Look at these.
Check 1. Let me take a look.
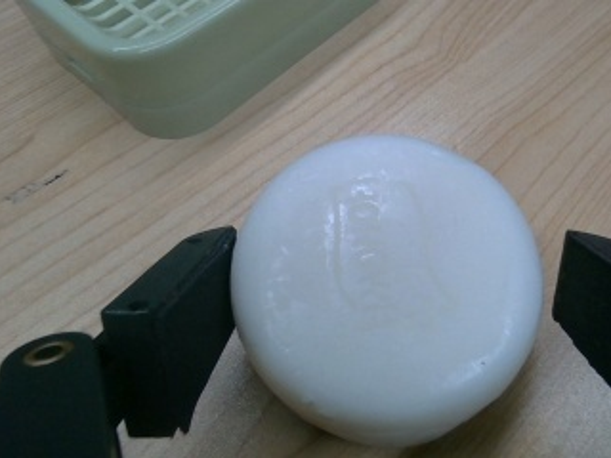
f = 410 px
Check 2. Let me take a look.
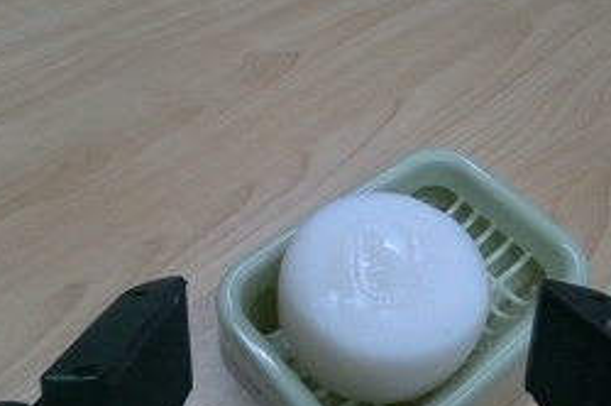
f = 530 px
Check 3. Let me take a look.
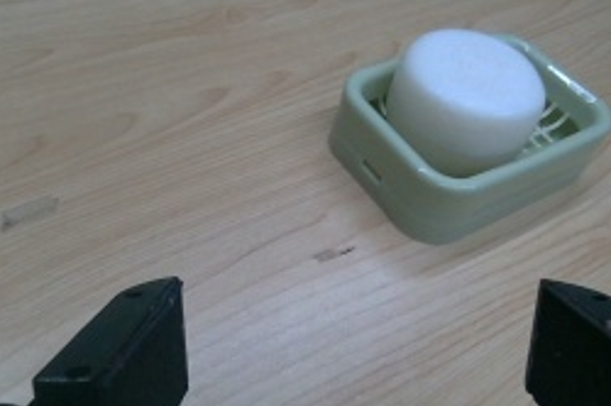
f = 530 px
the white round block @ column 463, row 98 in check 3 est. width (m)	0.065
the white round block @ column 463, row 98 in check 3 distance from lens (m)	0.212
